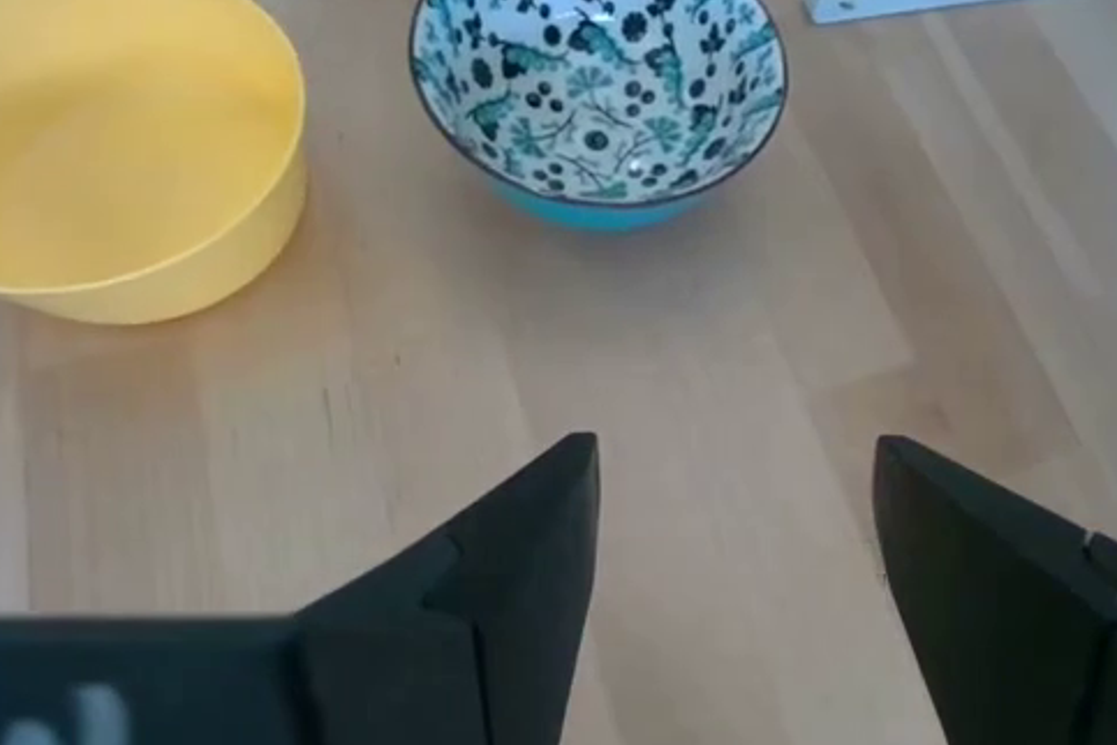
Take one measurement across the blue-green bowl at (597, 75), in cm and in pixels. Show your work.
Actual size ~ 11.8 cm
Opposite edges: (415, 86), (787, 86)
Size in the image = 787 - 415 = 372 px
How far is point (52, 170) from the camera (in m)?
0.259
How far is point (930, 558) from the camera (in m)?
0.088
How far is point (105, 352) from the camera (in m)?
0.256
